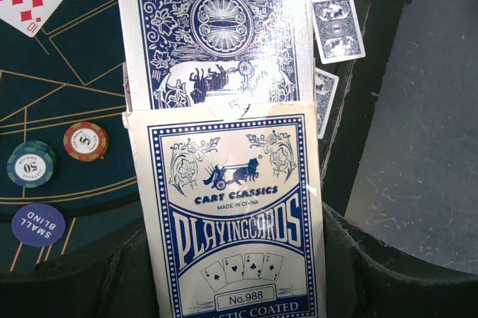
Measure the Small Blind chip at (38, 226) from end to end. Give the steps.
True span ≈ 4.6 cm
Endpoints: (38, 203), (38, 247)
Span in the image = 247 - 203 = 44 px
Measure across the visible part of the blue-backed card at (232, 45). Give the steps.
True span ≈ 6.3 cm
Endpoints: (125, 47), (312, 44)
Span in the image = sqrt((312 - 125)^2 + (47 - 44)^2) = 187 px
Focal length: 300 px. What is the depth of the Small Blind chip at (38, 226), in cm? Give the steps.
Distance from the camera = focal length * true span / span in the image = 300 * 4.6 / 44 = 31.4 cm
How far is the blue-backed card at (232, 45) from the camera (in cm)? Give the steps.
Distance from the camera = focal length * true span / span in the image = 300 * 6.3 / 187 = 10.1 cm
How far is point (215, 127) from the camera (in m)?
0.10
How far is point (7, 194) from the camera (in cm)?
30.4
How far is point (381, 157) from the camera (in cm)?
41.4
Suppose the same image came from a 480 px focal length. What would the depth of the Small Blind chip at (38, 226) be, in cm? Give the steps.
Distance from the camera = focal length * true span / span in the image = 480 * 4.6 / 44 = 50.2 cm
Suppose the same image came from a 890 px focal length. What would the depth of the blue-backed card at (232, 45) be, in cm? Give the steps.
Distance from the camera = focal length * true span / span in the image = 890 * 6.3 / 187 = 30.0 cm
